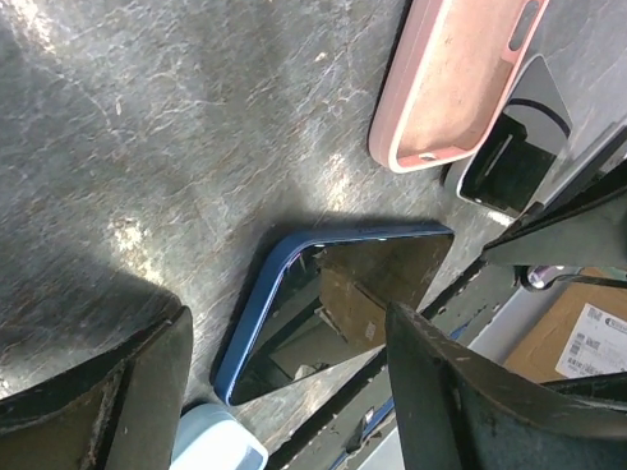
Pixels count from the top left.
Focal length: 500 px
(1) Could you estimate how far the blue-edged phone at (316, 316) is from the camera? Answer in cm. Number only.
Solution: 19.1
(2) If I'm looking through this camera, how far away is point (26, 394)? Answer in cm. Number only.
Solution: 7.8
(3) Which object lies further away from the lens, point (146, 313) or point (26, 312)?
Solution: point (146, 313)
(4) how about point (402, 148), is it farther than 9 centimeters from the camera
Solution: yes
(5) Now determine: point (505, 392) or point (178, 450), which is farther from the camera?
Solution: point (178, 450)
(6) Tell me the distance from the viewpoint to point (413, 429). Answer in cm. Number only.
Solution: 11.5
